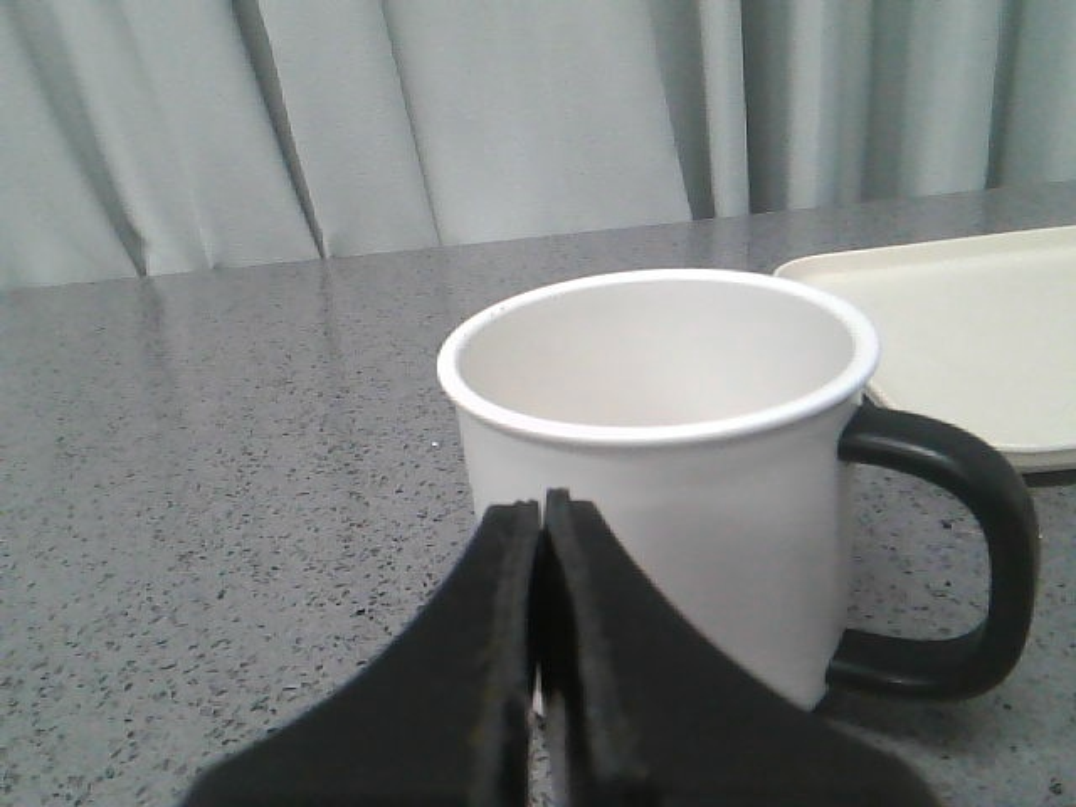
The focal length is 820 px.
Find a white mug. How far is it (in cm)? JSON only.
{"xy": [673, 488], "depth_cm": 14.5}
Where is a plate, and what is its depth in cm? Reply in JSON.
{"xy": [959, 328], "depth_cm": 37.2}
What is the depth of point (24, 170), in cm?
58.9
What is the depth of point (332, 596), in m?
0.247
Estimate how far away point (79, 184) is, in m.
0.595
